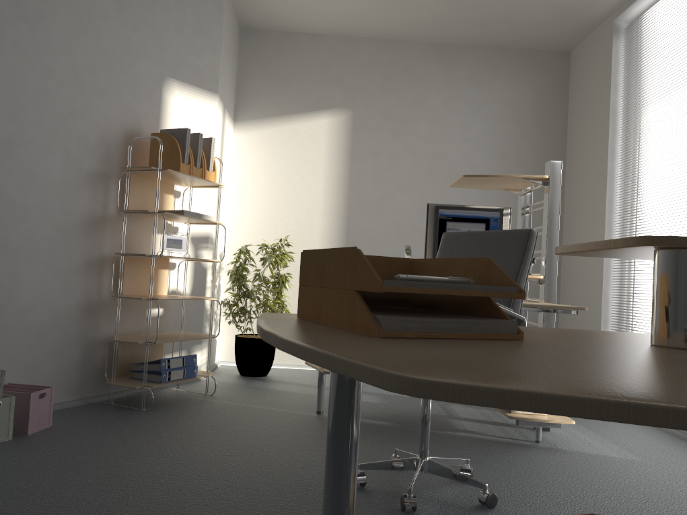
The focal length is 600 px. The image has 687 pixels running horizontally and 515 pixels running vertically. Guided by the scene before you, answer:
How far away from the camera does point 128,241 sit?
147 inches

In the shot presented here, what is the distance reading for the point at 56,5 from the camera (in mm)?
3192

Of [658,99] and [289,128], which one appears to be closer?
[658,99]

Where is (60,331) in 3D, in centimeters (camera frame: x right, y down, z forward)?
(-156, 41, 329)

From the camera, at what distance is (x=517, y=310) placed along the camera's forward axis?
230 cm

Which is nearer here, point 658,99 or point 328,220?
point 658,99

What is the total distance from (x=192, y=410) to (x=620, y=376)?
322cm

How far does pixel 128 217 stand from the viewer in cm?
371

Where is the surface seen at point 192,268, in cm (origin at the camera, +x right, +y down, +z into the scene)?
(-109, 8, 430)

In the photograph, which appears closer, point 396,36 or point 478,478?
point 478,478

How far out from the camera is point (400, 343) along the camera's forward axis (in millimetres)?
683

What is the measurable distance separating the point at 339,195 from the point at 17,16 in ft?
9.47

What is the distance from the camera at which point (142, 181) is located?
372cm

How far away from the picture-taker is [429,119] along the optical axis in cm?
536

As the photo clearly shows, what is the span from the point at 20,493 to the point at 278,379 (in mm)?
2633

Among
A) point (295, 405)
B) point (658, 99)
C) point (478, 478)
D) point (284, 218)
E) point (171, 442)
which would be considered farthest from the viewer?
point (284, 218)

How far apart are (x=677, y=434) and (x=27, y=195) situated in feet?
12.6

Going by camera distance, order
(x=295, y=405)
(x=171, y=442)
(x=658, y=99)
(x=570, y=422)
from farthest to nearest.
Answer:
(x=658, y=99), (x=295, y=405), (x=570, y=422), (x=171, y=442)

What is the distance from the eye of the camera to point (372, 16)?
16.2 ft

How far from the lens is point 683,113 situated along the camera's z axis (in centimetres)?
380

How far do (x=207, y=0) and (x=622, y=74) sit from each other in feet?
10.5

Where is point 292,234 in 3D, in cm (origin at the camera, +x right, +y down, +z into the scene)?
(-45, -20, 527)

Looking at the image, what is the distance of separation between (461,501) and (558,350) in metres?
1.72
